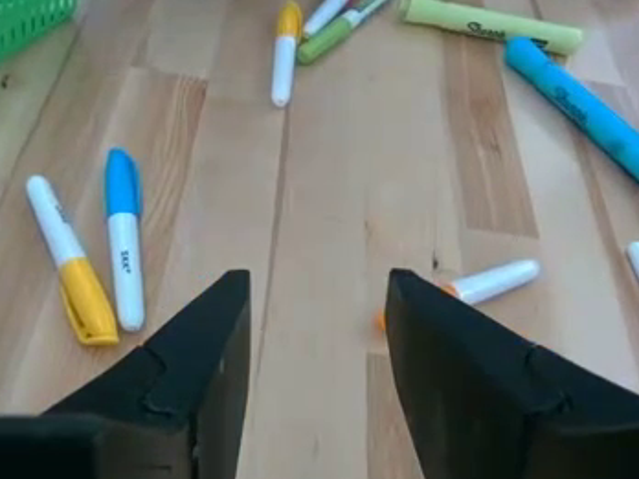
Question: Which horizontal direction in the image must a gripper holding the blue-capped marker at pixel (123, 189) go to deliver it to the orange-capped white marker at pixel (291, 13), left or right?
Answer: Right

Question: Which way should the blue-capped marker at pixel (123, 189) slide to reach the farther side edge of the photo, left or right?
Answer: Right

